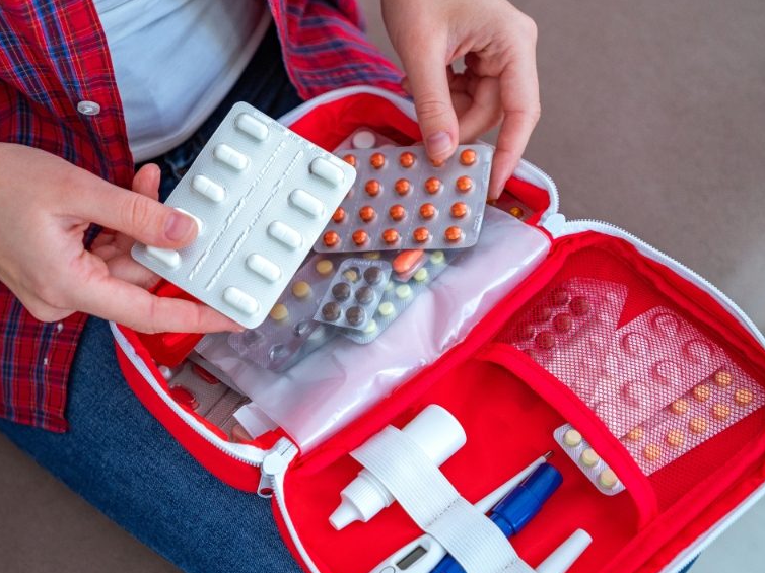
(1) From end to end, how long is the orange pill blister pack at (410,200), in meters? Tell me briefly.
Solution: About 0.085 metres.
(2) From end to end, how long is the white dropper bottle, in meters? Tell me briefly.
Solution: About 0.079 metres.
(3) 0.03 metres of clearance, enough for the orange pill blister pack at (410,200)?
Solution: No
